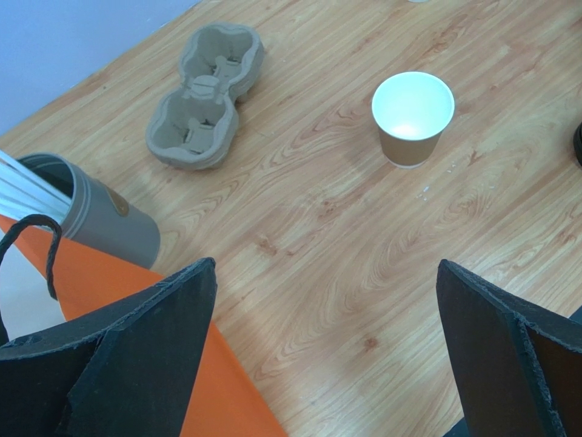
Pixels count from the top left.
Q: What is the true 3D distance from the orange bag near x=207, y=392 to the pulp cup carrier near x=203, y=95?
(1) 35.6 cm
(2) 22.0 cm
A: 1
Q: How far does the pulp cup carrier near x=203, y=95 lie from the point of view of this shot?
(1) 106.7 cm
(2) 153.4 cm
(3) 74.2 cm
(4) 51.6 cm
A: 4
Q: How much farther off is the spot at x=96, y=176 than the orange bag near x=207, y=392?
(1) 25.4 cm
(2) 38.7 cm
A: 1
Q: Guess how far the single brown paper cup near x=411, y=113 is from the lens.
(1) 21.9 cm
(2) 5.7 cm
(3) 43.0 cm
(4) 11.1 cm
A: 3
